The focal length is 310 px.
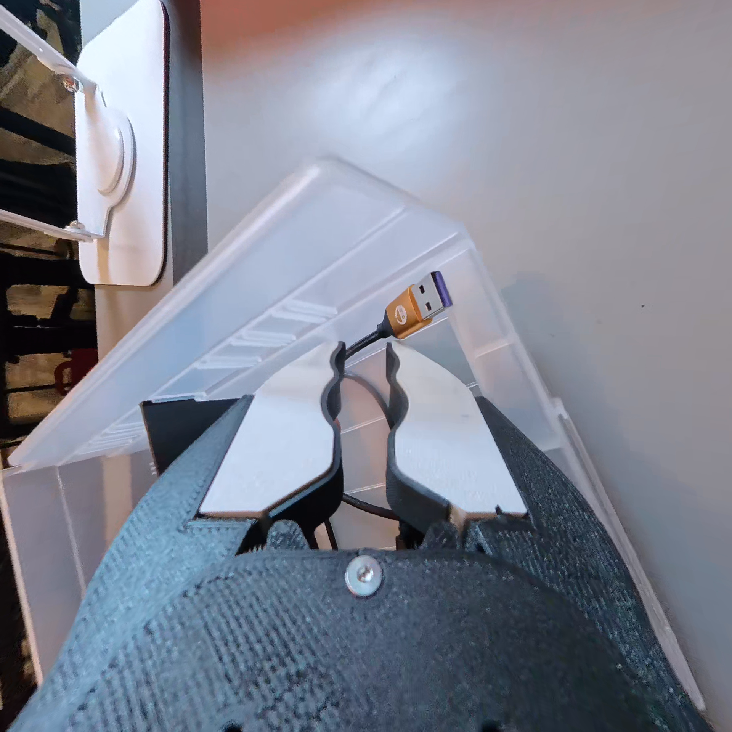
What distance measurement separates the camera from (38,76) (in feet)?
6.773

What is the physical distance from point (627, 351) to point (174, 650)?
152mm

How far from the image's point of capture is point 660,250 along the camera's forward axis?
10.9 centimetres

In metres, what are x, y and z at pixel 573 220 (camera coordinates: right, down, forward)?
(0.082, -0.057, 0.121)

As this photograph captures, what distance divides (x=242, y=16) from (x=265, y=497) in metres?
0.296

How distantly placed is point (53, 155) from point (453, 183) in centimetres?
301.3

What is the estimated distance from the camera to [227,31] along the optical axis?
0.208m

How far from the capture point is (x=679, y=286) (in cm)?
10.8

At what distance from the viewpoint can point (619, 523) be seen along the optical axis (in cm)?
12.0

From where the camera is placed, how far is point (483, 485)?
6.9 centimetres

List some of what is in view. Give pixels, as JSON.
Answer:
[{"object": "clear plastic bin", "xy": [277, 277]}]

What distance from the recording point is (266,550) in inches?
2.24

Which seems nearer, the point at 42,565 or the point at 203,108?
the point at 42,565

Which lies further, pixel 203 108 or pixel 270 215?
pixel 203 108

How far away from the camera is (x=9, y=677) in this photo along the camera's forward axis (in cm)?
112.5

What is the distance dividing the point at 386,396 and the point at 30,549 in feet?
0.754

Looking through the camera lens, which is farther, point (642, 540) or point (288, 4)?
point (288, 4)

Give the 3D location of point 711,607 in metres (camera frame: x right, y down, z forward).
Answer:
(0.122, 0.085, 0.108)
